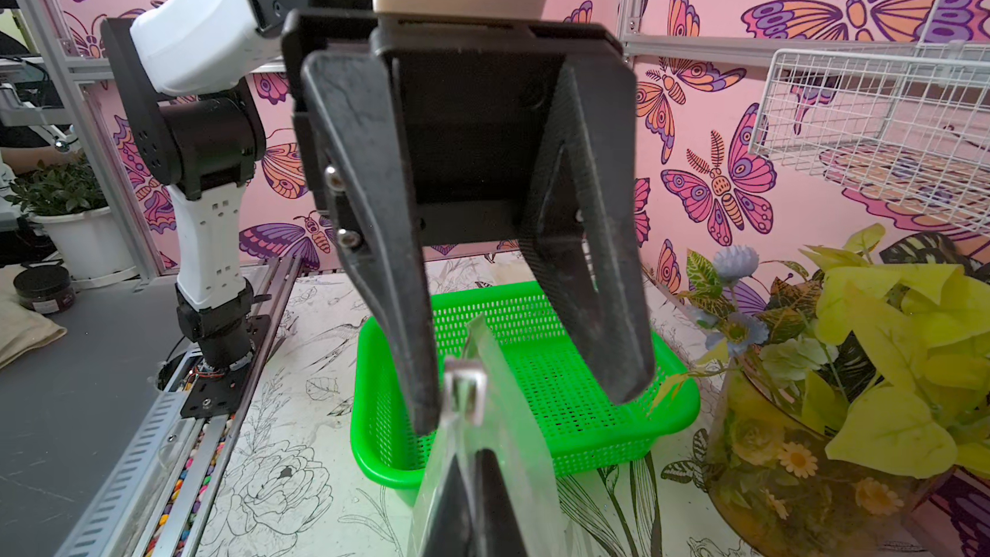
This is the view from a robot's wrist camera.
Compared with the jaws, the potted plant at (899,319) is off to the right.
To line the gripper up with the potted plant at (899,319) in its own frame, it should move 0.270 metres to the right and 0.060 metres down.
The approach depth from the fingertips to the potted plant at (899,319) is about 0.145 metres.
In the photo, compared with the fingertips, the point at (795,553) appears lower.
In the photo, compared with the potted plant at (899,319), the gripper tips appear lower.
